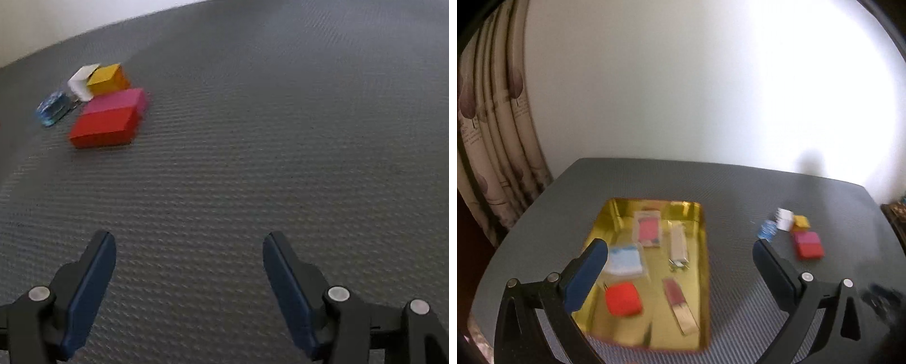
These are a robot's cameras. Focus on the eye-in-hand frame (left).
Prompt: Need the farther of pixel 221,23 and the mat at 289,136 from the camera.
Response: Pixel 221,23.

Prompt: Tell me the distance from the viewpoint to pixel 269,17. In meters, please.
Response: Roughly 0.315 m.

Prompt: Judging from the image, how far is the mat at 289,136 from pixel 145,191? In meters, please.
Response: Roughly 0.102 m.

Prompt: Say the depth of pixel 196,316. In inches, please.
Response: Roughly 5.2 in.

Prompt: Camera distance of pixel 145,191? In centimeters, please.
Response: Roughly 18.9 cm.

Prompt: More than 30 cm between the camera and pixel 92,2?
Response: Yes.

